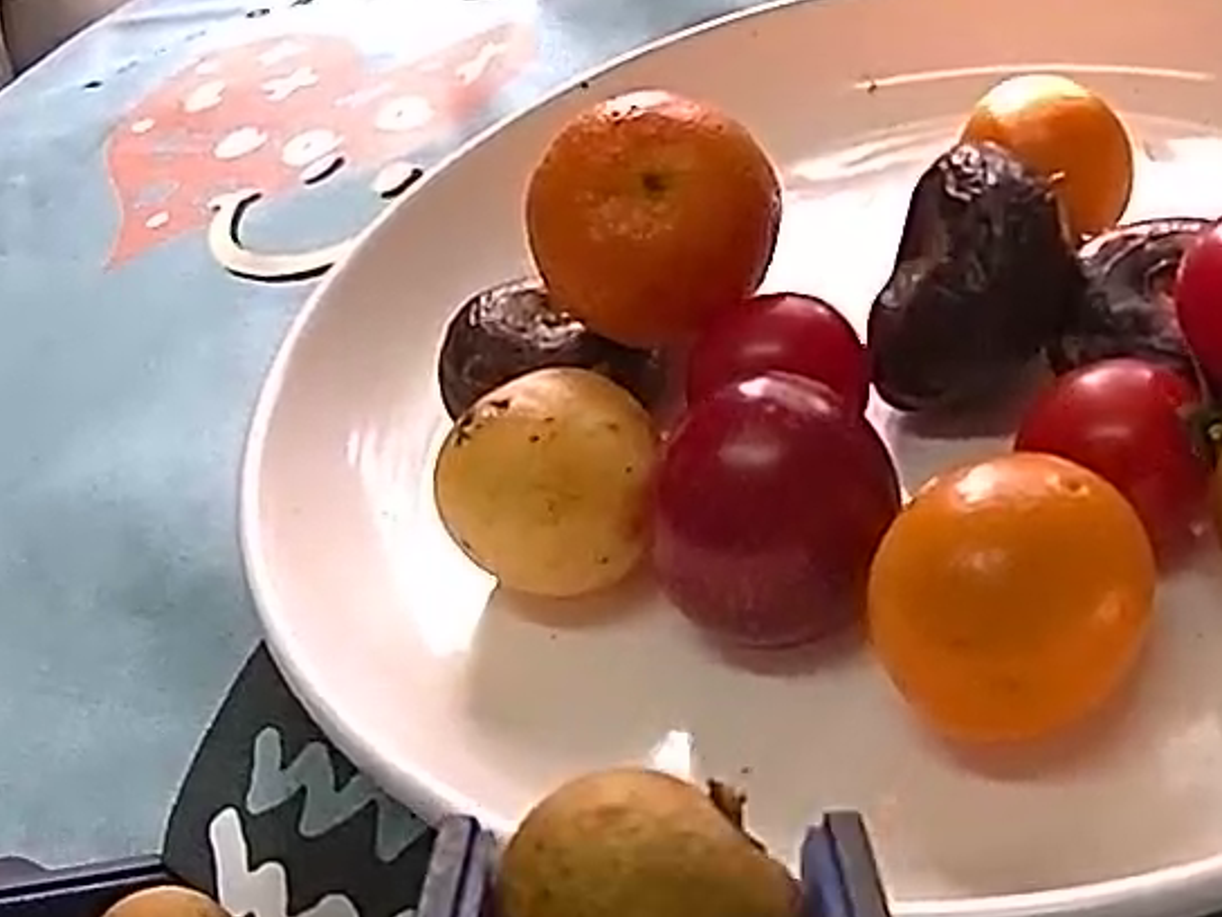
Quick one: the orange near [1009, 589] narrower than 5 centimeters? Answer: yes
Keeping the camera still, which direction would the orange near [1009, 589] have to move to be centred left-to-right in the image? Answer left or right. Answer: left
